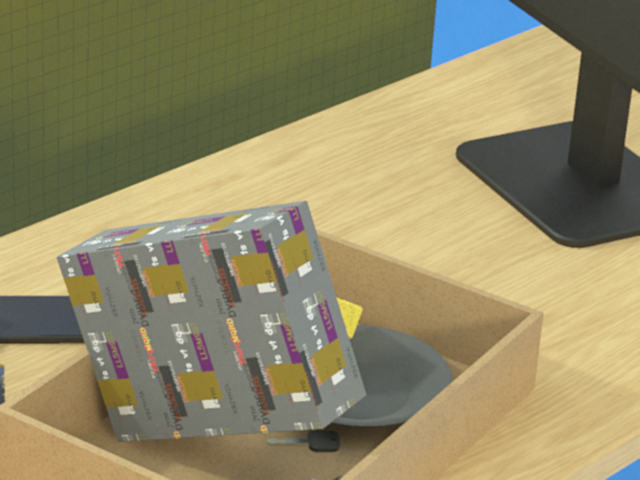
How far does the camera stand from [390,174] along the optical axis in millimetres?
2150

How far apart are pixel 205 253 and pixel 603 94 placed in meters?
0.624

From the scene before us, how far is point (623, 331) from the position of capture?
6.283ft

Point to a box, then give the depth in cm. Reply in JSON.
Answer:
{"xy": [213, 325], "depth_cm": 161.8}

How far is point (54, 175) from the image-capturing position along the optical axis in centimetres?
241.0

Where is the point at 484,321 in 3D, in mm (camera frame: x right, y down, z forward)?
(137, 68, 1818)

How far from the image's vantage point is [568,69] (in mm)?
2389

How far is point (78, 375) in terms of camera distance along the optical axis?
1.695m

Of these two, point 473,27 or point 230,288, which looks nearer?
point 230,288

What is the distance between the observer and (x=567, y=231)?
204.7cm

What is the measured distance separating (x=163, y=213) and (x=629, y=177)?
46.3cm

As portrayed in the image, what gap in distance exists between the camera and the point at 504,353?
1744mm

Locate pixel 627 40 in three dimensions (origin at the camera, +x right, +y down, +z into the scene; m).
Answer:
(0.284, -0.184, 2.019)

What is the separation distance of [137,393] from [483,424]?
0.282 metres

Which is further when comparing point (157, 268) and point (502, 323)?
point (502, 323)

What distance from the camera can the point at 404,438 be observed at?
5.341 feet

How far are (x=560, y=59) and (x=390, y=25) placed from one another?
0.377 metres

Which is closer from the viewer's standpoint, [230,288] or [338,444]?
[230,288]
